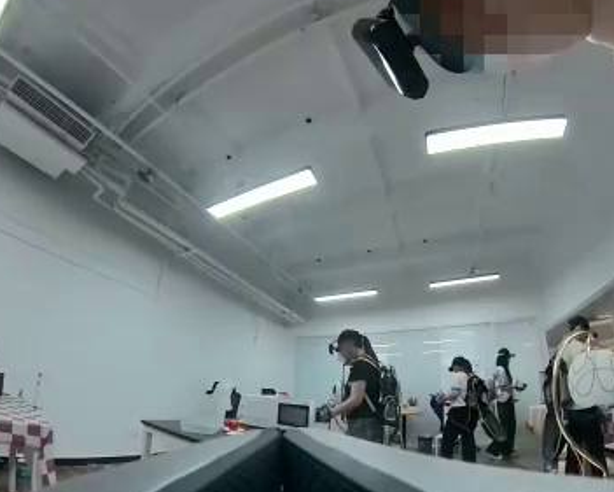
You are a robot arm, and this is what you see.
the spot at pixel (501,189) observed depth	3.4 meters
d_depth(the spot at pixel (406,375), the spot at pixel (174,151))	1.6 meters
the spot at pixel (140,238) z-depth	3.1 meters
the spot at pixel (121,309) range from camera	2.6 meters
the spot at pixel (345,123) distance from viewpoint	2.8 meters
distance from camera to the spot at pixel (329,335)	5.6 meters
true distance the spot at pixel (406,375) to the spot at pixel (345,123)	4.5 meters
